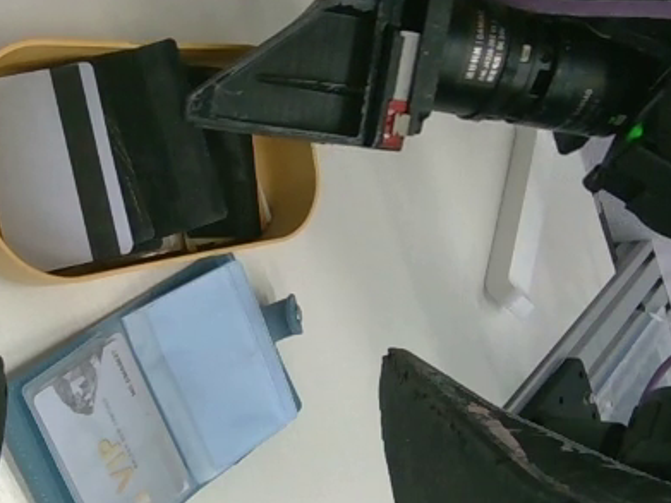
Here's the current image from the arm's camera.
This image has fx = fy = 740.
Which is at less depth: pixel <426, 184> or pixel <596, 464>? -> pixel <596, 464>
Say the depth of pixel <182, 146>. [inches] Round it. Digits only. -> 14
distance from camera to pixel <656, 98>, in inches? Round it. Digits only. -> 14
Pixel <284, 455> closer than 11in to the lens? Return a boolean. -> False
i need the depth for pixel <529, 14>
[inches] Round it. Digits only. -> 14
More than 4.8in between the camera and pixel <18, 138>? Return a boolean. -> True
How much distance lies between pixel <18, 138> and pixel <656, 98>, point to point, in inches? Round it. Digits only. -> 11
